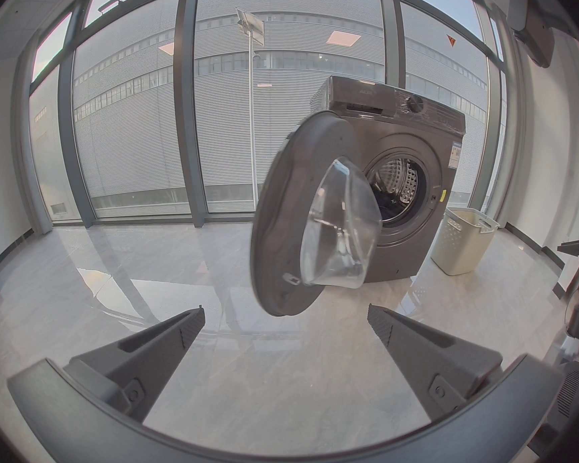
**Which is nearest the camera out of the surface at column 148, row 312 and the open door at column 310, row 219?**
open door at column 310, row 219

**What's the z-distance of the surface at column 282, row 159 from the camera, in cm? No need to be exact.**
20

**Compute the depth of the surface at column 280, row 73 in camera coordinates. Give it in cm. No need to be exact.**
89

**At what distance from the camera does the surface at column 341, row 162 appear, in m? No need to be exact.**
0.29

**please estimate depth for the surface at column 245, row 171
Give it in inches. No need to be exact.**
49

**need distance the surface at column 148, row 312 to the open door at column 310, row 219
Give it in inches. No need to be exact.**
33

